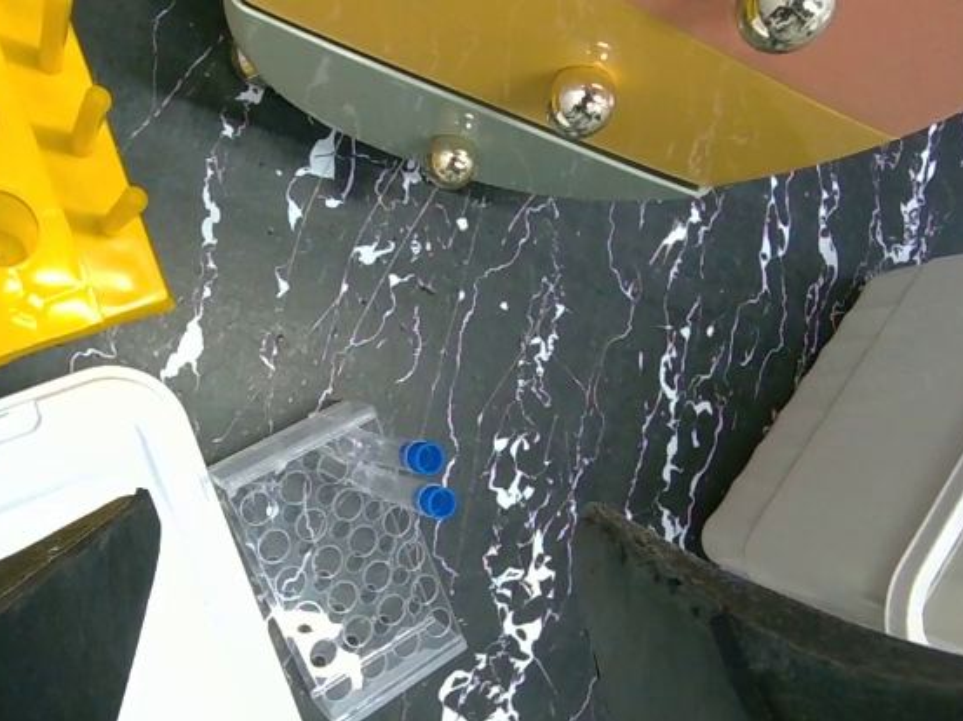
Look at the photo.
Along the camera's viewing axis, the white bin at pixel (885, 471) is 38.9cm out.
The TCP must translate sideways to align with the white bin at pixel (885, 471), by 27.1cm to the right.
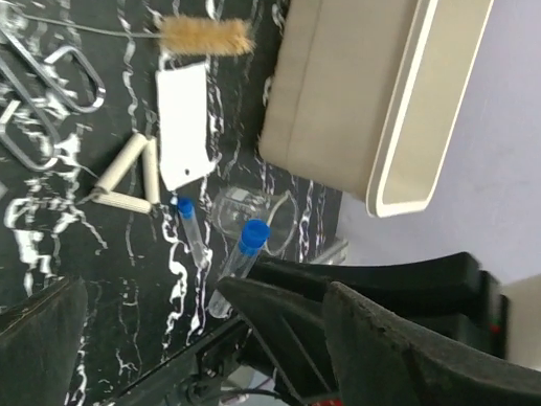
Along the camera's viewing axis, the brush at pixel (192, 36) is 33.2cm out.
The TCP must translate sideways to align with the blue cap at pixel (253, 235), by 2.5cm to the right.
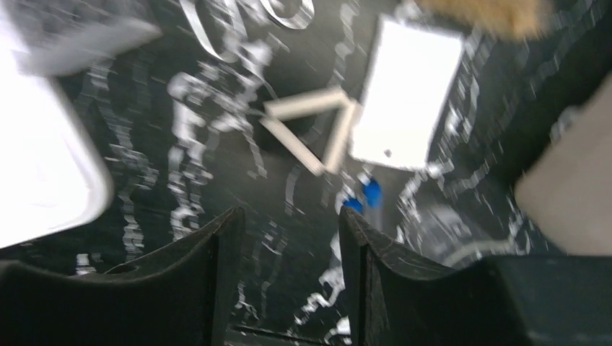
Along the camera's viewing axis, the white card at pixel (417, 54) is 21.5cm out.
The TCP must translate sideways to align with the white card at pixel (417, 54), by 8.6cm to the right.
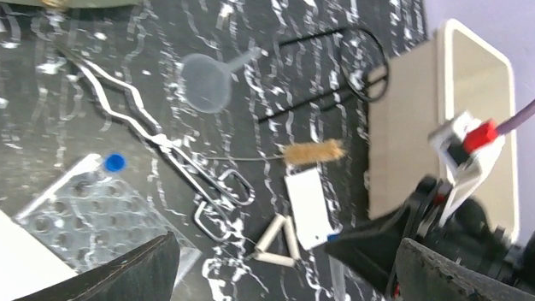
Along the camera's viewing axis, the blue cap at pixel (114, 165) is 33.7cm out.
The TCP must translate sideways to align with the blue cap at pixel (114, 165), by 15.9cm to the left.
